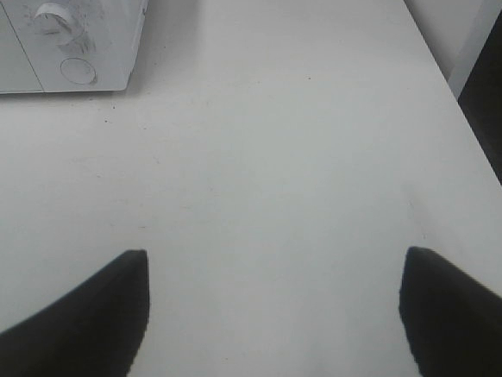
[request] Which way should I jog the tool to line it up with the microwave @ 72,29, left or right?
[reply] For the microwave, it's left.
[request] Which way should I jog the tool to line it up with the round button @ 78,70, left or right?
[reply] For the round button @ 78,70, it's left.
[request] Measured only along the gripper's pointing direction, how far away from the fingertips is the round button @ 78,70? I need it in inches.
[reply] The round button @ 78,70: 15.3 inches.
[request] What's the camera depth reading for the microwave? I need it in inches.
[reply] Depth: 16.7 inches.
